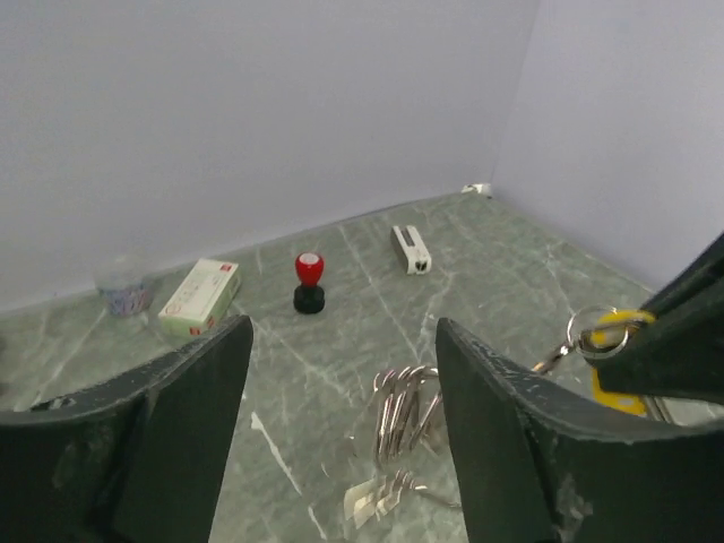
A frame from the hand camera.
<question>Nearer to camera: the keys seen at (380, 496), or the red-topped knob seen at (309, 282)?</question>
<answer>keys</answer>
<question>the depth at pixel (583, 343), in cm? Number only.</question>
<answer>15.3</answer>
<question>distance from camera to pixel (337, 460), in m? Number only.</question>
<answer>0.412</answer>
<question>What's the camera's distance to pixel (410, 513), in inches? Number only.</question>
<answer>14.9</answer>
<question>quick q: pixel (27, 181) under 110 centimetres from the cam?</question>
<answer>Yes.</answer>
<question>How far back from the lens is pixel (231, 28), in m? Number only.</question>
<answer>0.518</answer>
